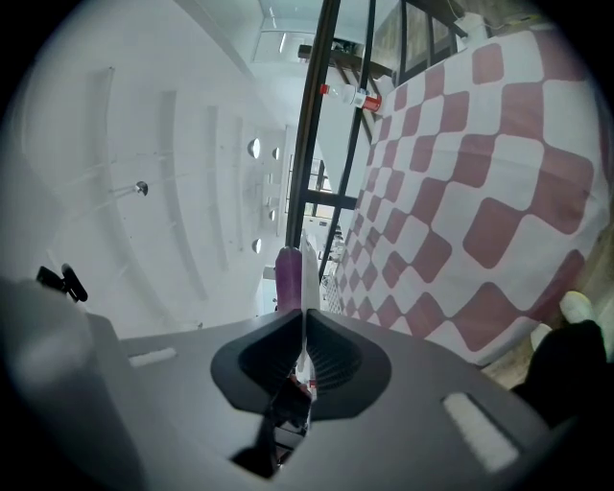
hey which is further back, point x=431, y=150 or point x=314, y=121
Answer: point x=314, y=121
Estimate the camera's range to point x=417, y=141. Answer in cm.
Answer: 25.2
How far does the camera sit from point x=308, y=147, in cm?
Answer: 55.4
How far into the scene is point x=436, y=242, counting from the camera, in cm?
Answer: 21.6
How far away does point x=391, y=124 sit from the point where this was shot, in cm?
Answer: 34.6
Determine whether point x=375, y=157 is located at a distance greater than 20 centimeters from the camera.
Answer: yes
